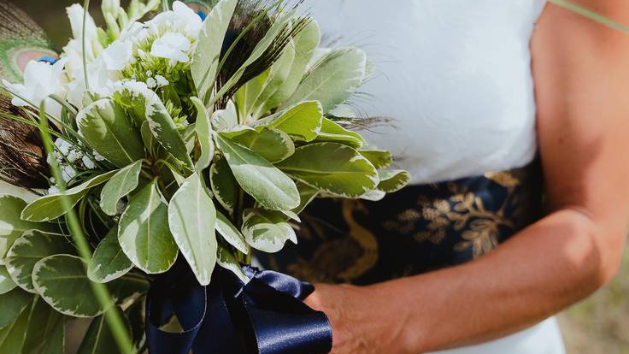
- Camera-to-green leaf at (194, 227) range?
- Maybe 83.6 centimeters.
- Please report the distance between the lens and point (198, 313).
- 90.4 centimeters from the camera.
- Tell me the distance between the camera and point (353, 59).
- Point (353, 59) sits about 92.2 centimeters away.
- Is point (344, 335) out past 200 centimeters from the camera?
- Nope
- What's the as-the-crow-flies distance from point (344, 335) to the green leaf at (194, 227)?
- Best guess: 22.3 centimeters.
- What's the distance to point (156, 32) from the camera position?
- Looks like 88.5 centimeters.
